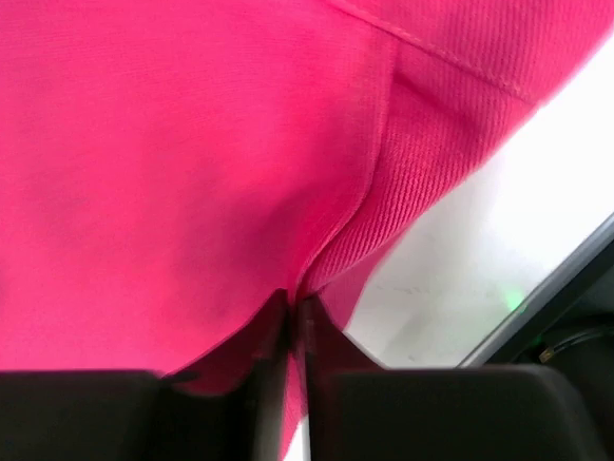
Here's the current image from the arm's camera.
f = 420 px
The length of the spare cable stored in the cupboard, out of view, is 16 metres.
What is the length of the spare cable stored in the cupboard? 16 metres
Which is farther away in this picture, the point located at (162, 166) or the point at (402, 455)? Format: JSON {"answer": "point located at (162, 166)"}
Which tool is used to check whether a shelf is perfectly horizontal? A spirit level
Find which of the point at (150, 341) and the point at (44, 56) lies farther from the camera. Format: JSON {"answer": "point at (150, 341)"}
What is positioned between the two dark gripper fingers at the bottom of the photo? A fold of bright pink fabric is between the two dark gripper fingers.
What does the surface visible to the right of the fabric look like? It is a smooth, white, slightly shiny surface bordered by a grey edge.
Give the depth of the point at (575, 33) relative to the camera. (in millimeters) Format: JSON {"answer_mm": 127}
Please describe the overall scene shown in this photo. A bright pink piece of fabric with visible seams and a ribbed section fills most of the view. Two dark gripper fingers are at the bottom edge, meeting at a fold in the fabric. A white surface with a grey edge and a dark area beyond it can be seen on the right.
